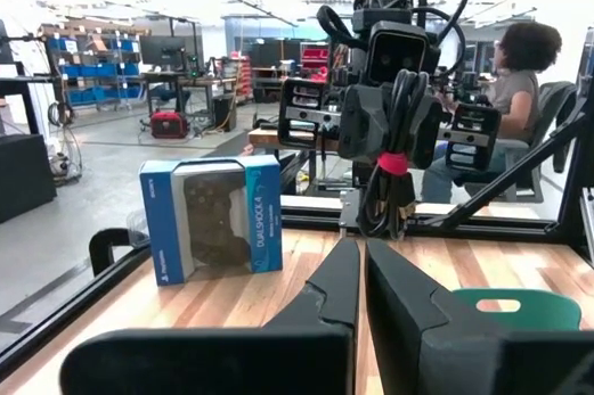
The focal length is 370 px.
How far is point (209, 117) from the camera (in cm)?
474.9
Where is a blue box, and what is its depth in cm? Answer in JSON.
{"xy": [213, 195], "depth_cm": 51.0}
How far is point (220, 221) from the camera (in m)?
0.528
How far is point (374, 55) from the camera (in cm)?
31.6
